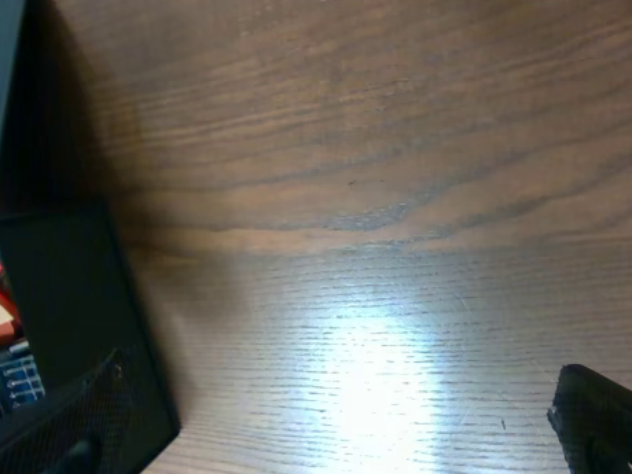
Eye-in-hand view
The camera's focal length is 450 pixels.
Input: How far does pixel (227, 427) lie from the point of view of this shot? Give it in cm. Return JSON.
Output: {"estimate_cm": 32.3}
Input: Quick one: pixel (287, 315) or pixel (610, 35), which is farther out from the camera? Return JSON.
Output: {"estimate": "pixel (287, 315)"}
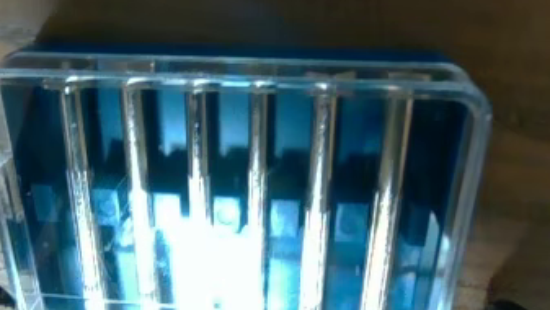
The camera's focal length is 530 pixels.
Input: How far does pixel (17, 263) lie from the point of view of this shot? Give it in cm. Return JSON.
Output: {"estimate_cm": 8.9}
